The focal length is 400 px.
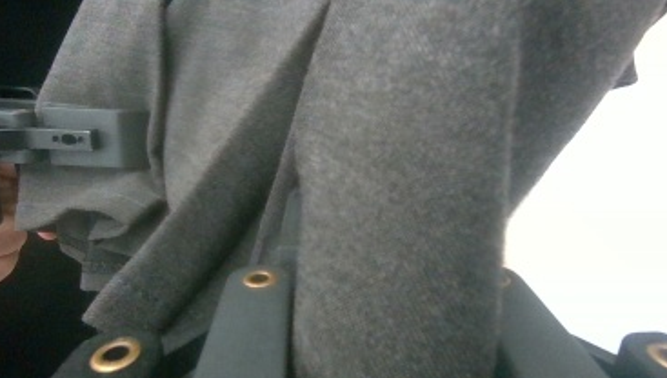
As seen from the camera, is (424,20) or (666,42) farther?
(666,42)

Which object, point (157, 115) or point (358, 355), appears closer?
point (358, 355)

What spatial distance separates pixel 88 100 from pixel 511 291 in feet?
0.532

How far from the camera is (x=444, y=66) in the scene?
0.062 metres

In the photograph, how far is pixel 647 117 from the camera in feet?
0.934

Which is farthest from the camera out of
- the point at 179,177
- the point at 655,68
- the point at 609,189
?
the point at 655,68

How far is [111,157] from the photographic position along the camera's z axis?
0.480 ft

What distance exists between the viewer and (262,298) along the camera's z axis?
0.073 metres

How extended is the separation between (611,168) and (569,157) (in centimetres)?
2.7

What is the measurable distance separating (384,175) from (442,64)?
2.0 cm

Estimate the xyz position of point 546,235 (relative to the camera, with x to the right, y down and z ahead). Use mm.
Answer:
(145, 32, 274)

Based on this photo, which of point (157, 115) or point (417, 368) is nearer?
point (417, 368)

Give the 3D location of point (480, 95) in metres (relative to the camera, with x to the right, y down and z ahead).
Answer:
(0.022, -0.014, 0.060)

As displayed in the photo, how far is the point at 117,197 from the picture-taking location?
5.91 inches

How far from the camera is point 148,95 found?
0.491 feet

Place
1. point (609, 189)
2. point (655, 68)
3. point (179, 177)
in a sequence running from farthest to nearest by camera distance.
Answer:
point (655, 68) → point (609, 189) → point (179, 177)

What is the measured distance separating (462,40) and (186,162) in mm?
106

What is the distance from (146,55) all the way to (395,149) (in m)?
0.122

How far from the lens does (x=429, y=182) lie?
0.201ft

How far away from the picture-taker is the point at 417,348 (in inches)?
2.40

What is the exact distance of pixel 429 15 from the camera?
65 millimetres

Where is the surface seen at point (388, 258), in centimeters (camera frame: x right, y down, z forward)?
(0.9, 1.1, 6.3)

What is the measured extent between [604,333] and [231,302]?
0.790 ft
